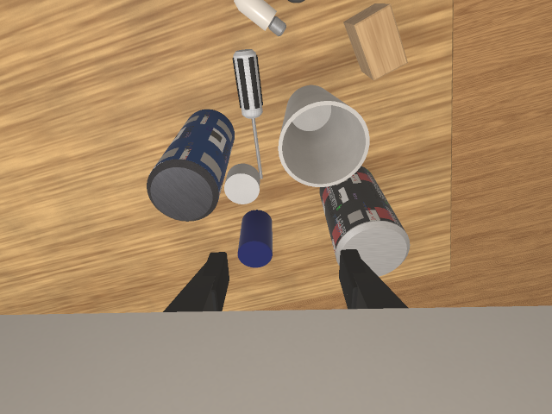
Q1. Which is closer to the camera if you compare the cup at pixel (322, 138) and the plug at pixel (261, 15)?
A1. plug

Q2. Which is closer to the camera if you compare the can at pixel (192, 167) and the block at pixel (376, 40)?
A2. can

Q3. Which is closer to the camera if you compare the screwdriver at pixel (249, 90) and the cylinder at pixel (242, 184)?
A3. screwdriver

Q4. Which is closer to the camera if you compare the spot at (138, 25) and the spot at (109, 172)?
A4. spot at (138, 25)

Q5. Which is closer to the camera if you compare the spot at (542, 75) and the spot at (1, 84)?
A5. spot at (1, 84)

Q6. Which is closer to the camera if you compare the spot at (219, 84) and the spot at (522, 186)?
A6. spot at (219, 84)

